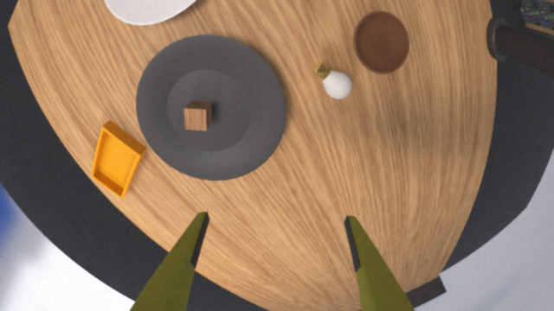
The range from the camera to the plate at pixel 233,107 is 27.5 cm.
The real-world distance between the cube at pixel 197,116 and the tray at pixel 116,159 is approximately 21.7 cm.
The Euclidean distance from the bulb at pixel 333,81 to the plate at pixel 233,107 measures 13.6 cm.
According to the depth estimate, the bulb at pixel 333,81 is 23.4 cm from the camera.
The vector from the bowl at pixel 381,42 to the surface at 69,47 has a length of 49.0 cm.
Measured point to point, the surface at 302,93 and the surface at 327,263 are 48.7 cm apart.
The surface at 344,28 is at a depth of 22.3 cm.
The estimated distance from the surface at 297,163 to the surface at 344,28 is 21.6 cm.
